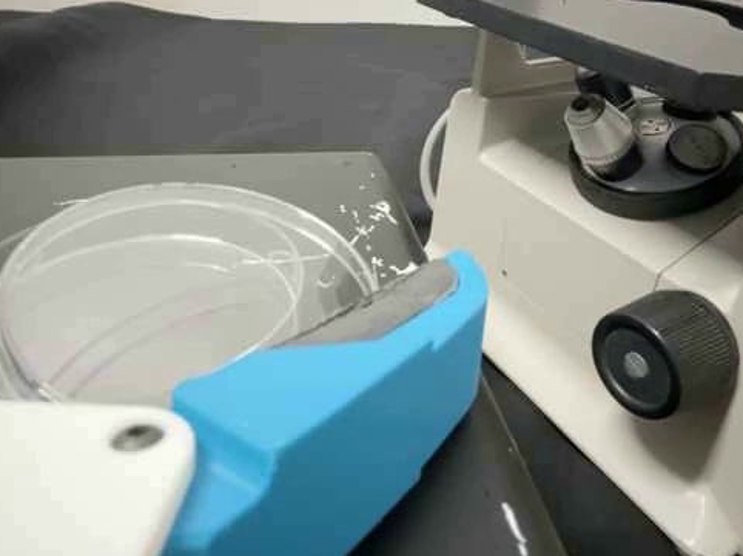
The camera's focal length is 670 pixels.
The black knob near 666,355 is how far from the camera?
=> 23.6 cm.
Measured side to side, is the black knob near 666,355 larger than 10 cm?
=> No.
